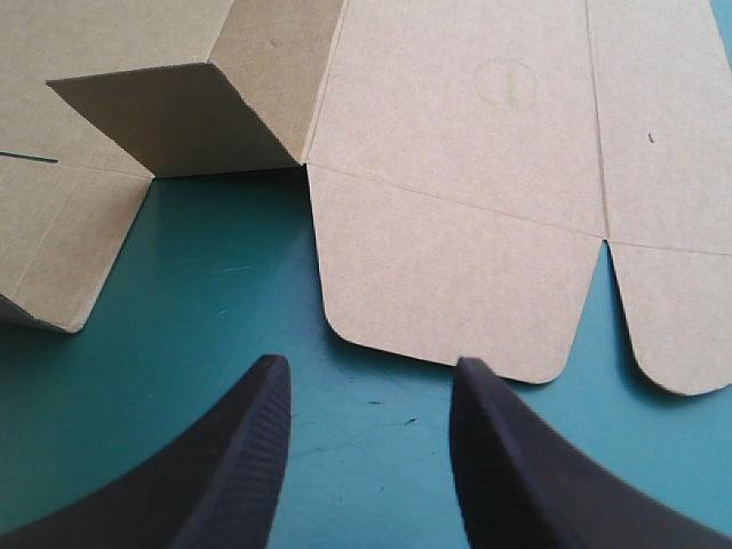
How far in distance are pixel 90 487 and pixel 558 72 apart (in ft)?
1.222

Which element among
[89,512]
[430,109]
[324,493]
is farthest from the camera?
[430,109]

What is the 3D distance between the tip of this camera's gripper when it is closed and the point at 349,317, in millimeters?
153

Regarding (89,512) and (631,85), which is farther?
(631,85)

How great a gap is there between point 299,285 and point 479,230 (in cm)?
10.4

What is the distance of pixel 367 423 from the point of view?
26.6 cm

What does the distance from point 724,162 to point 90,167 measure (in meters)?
0.391

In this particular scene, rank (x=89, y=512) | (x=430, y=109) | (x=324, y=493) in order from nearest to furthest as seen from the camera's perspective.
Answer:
(x=89, y=512), (x=324, y=493), (x=430, y=109)

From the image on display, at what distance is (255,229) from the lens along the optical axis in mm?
321

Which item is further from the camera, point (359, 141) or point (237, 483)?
point (359, 141)

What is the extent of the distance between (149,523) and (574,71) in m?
0.409

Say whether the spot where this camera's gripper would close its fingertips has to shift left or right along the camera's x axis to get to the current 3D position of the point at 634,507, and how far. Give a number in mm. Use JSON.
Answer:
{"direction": "right", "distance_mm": 31}

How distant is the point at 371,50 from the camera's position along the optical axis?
0.392 m

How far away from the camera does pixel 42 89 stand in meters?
0.374

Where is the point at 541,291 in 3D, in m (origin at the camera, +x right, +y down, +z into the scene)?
(0.093, 0.023, 0.299)

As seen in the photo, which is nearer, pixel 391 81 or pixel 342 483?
pixel 342 483

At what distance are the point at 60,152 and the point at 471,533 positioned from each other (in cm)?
33.4

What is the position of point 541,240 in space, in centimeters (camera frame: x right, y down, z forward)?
(9.9, -0.4, 31.7)

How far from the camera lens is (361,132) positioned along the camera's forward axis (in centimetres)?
34.3

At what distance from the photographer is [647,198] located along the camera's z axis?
1.121ft

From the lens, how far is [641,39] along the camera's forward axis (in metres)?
0.424

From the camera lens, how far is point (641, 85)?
0.397m

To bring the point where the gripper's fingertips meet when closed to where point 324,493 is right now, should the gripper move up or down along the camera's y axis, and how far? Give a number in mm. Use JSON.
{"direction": "down", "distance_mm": 75}

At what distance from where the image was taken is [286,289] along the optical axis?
0.988 feet

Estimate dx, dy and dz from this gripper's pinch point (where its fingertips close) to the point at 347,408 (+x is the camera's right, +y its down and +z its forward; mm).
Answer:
(-10, 44, 146)

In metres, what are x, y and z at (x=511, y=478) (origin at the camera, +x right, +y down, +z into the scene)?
(0.021, 0.032, 0.080)

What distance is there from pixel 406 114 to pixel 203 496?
1.034 feet
